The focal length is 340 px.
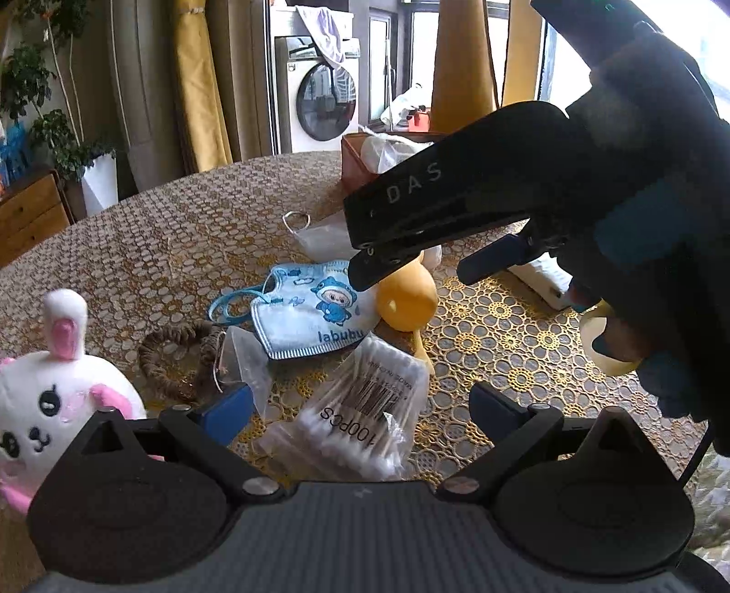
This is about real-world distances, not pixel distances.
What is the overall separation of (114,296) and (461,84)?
76.4 centimetres

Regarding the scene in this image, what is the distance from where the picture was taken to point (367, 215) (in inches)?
4.72

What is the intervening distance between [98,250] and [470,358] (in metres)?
0.433

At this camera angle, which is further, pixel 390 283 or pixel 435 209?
pixel 390 283

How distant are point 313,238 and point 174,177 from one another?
1493 mm

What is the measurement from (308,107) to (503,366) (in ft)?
5.804

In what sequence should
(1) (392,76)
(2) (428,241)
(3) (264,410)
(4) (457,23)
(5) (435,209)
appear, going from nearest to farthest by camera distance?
(5) (435,209) < (2) (428,241) < (3) (264,410) < (4) (457,23) < (1) (392,76)

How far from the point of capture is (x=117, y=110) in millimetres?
1082

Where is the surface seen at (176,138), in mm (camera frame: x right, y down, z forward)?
(-851, -753, 1285)

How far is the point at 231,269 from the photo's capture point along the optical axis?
29.7cm

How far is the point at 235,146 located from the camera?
1403mm

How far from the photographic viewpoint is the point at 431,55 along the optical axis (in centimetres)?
207.2

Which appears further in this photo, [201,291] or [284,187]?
[284,187]

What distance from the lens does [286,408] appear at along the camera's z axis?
191 mm

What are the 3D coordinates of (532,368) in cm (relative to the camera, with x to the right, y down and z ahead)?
(11.9, 4.7, 21.1)

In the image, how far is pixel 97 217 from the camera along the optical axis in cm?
41.0

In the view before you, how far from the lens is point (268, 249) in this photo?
32.1 cm

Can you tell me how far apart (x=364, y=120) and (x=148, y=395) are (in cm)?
235.2

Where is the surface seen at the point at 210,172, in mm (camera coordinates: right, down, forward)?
(-254, -219, 511)

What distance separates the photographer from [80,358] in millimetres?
121

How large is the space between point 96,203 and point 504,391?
5.513 feet

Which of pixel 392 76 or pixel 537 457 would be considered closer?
pixel 537 457

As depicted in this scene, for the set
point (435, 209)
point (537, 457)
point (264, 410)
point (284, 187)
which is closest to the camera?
point (537, 457)
